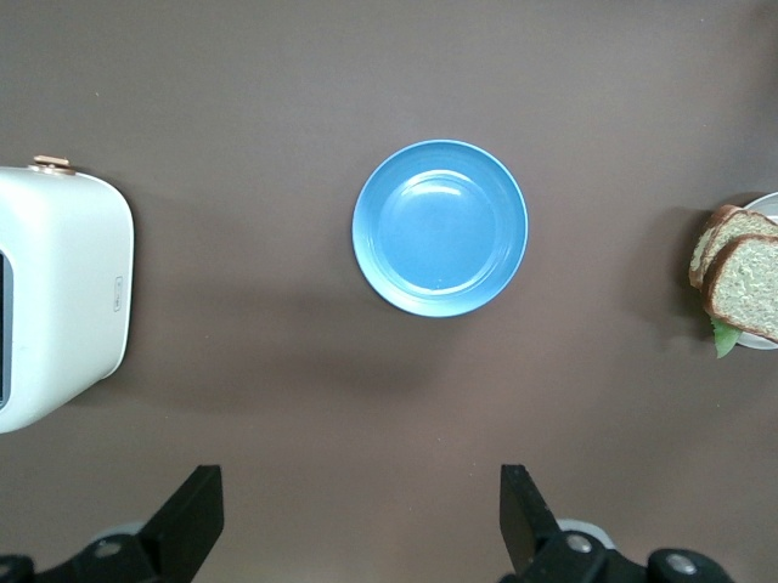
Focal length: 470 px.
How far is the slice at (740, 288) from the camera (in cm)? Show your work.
Actual size ≈ 10.7 cm
Opposite edges: (740, 236), (740, 328)
Size in pixels = 328 − 236 = 92 px
Depth = focal length × actual size ÷ size in pixels = 470 × 10.7 ÷ 92 = 54.7 cm
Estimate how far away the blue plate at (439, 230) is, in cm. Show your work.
Actual size ≈ 19.8 cm
Opposite edges: (440, 140), (440, 316)
Size in pixels = 316 − 140 = 176 px
Depth = focal length × actual size ÷ size in pixels = 470 × 19.8 ÷ 176 = 52.9 cm
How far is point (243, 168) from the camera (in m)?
0.524
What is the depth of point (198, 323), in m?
0.554
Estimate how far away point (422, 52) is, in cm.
51.5
